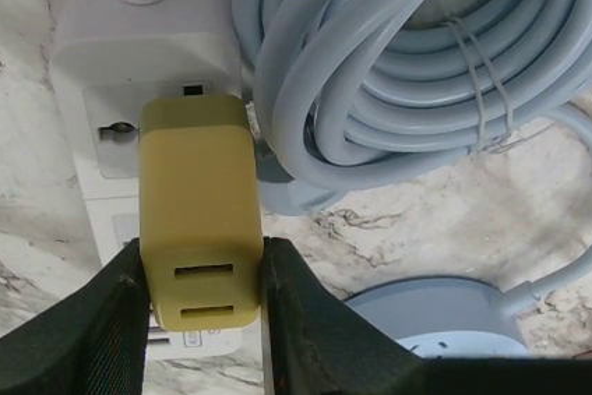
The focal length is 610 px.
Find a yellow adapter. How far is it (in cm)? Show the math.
Pixel: (200, 208)
Edge pixels: (140, 216), (258, 208)
Span in pixels = √((258 - 140)² + (216 - 208)²) = 118 px
Actual span ≈ 2.5 cm
Depth = focal length × actual span / span in pixels = 610 × 2.5 / 118 = 12.9 cm
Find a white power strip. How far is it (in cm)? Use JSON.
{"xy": [138, 53], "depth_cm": 14.9}
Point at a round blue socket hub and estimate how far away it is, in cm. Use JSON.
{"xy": [434, 313], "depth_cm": 26.7}
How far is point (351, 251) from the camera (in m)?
0.263
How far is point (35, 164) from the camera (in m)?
0.214
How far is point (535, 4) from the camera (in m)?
0.153
